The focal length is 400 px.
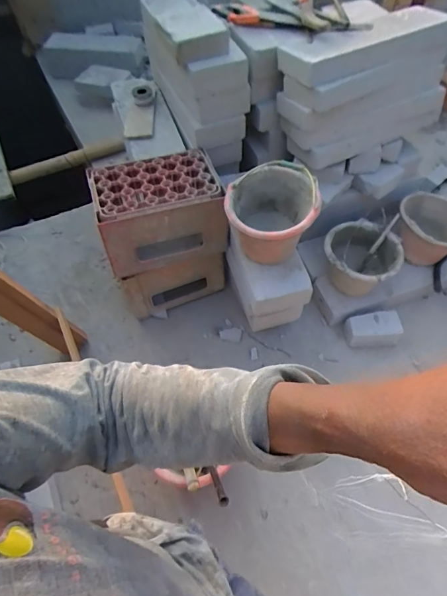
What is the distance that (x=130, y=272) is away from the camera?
1.504 m

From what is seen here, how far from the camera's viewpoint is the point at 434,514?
50.57 inches

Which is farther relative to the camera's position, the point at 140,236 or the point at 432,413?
the point at 140,236

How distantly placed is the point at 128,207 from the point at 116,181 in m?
0.144

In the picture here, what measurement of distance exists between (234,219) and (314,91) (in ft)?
1.727

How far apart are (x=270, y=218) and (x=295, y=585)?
3.914 feet

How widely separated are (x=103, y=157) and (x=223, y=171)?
1.189 m

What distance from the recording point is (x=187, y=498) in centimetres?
137.3

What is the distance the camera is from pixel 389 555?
1.243 m

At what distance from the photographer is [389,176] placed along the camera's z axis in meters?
1.707

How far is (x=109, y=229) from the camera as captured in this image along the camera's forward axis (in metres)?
1.311

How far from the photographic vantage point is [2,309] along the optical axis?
1.306 metres

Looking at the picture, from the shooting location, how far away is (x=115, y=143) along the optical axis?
8.207ft

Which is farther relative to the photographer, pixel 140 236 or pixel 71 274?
pixel 71 274

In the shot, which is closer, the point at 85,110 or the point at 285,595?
the point at 285,595

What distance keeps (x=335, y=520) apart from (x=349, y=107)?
1.420 m

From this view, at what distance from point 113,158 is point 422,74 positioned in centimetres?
172.3

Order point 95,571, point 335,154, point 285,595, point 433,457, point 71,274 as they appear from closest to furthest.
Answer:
point 433,457
point 95,571
point 285,595
point 335,154
point 71,274

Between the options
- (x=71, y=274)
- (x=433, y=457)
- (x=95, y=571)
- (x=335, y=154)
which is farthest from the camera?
(x=71, y=274)

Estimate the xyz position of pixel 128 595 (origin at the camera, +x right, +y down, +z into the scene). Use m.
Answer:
(-0.065, 0.205, 0.278)

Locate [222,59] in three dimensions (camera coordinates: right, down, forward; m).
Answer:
(-0.002, -0.784, 1.300)

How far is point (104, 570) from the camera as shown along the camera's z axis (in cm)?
26.7

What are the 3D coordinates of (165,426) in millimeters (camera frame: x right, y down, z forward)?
(-43, 96, 298)
